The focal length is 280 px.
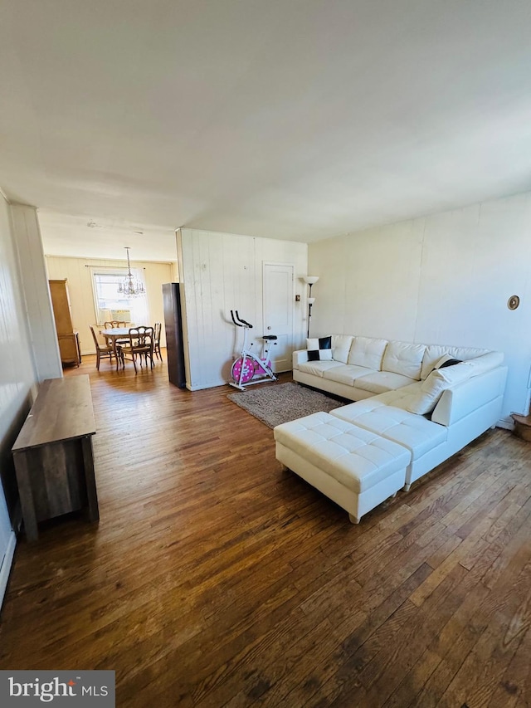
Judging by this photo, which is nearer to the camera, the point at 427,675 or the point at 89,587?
the point at 427,675

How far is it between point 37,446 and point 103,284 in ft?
23.3

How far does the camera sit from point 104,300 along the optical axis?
25.5 feet

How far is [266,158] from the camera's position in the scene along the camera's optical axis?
2219 mm

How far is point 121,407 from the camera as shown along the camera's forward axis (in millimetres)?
4055

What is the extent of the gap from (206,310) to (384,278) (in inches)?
113

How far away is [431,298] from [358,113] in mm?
2808

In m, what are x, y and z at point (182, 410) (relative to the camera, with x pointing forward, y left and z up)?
(3.92, 1.15, -0.78)

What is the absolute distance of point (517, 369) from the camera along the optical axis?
319cm

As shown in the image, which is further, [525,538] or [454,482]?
[454,482]

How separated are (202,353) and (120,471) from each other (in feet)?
8.21

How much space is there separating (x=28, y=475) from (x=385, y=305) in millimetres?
4486

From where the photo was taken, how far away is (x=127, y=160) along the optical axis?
221 cm

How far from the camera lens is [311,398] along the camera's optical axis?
423 cm

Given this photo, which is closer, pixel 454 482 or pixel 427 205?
pixel 454 482

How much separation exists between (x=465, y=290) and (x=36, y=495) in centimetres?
461

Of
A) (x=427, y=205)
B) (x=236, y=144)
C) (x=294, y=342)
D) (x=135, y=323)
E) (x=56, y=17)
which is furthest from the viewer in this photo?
(x=135, y=323)

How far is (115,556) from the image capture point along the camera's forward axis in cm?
171

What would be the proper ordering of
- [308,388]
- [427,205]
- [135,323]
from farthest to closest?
[135,323]
[308,388]
[427,205]

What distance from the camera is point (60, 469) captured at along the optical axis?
6.30 feet

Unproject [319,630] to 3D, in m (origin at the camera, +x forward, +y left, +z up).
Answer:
(1.32, -0.25, -1.28)

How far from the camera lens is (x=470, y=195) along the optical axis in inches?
120

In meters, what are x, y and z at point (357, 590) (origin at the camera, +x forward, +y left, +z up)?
(1.49, -0.48, -1.25)
